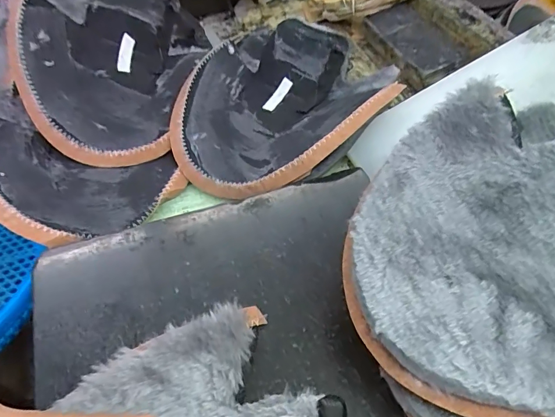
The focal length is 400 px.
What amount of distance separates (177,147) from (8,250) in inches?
19.28

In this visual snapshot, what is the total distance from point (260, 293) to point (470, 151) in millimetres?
186

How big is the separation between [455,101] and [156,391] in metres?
0.284

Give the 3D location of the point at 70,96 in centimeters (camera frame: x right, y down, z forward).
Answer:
(-22.2, -12.0, 42.6)

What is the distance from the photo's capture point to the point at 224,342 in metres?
0.269

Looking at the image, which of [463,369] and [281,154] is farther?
[281,154]

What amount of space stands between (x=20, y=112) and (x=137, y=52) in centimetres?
15.0

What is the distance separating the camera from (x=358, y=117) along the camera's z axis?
15.40 inches

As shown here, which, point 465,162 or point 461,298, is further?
point 465,162

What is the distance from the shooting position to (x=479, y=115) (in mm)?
282

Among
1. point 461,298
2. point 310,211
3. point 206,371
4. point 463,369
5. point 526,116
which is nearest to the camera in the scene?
point 463,369

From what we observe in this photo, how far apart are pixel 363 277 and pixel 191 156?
0.799 feet

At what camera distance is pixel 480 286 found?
0.234 m

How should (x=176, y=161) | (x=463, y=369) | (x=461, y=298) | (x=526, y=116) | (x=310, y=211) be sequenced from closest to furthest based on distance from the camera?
(x=463, y=369) < (x=461, y=298) < (x=526, y=116) < (x=310, y=211) < (x=176, y=161)

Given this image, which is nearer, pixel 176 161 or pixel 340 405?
pixel 340 405

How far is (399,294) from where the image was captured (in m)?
0.236

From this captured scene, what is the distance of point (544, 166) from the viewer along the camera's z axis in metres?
0.264

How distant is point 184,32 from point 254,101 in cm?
16.2

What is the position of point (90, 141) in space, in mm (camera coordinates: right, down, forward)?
(-196, -70, 416)

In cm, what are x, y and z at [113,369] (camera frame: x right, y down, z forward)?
(-10.6, 10.4, 25.7)

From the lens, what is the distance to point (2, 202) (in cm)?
35.9

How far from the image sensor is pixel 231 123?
0.435 metres

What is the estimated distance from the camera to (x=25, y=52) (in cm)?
42.8
